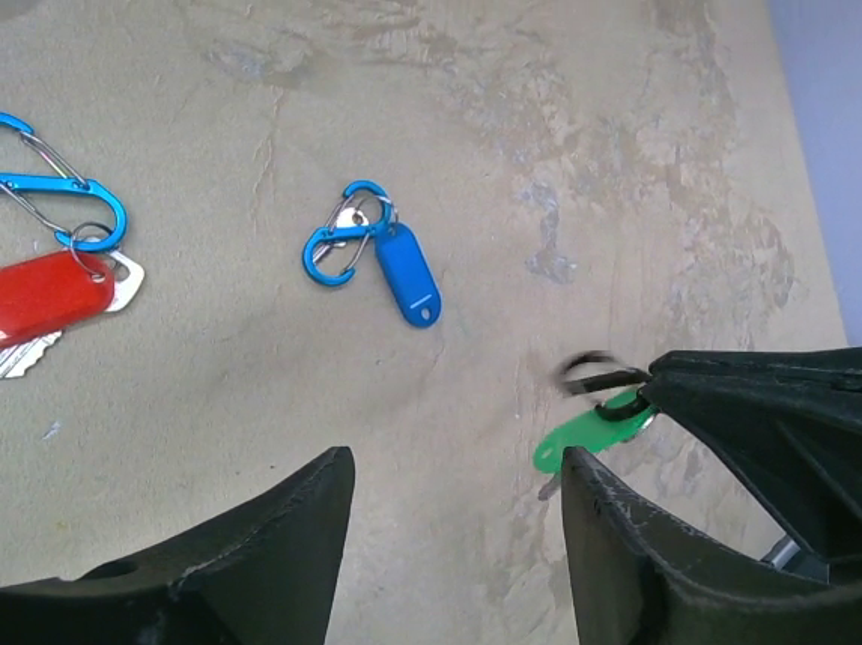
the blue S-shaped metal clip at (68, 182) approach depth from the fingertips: 88 mm
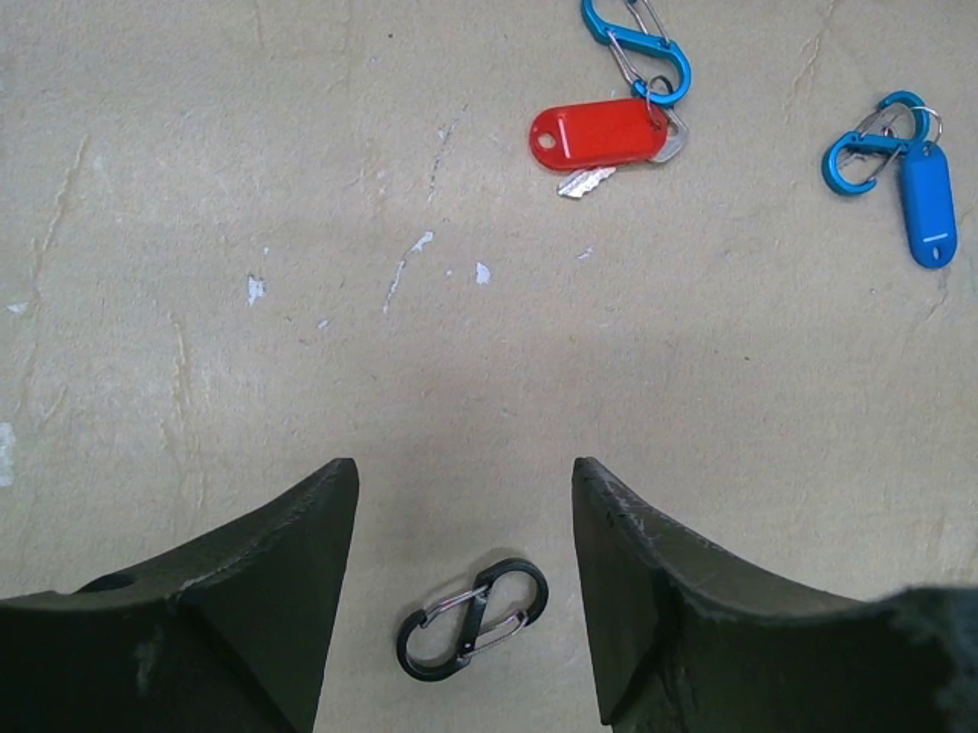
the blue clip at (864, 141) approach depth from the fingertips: 133 mm
